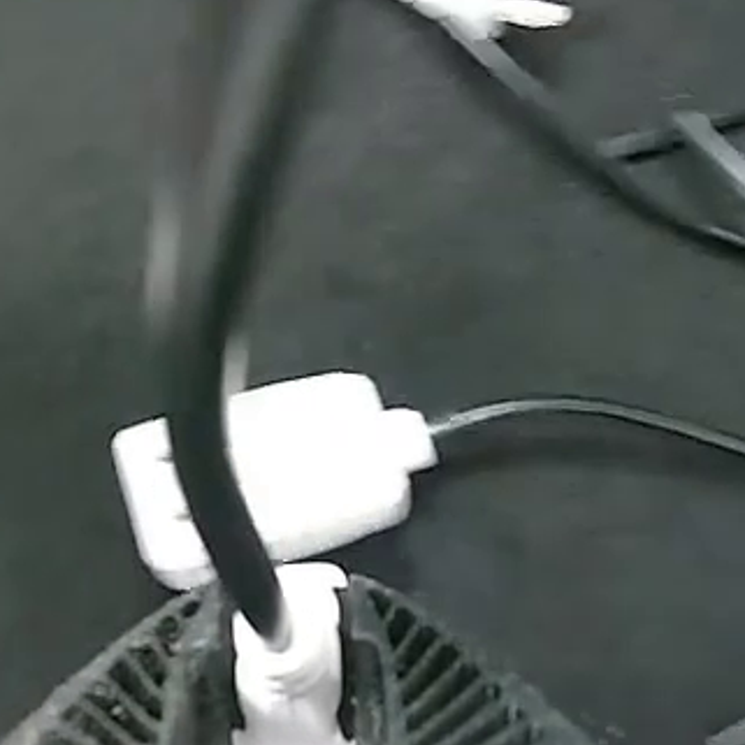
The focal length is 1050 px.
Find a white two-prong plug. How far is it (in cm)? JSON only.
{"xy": [286, 690], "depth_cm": 12.3}
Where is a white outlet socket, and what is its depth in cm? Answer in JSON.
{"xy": [272, 474], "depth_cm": 19.3}
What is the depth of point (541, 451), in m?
0.21
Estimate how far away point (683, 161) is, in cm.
23.3
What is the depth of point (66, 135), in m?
0.24
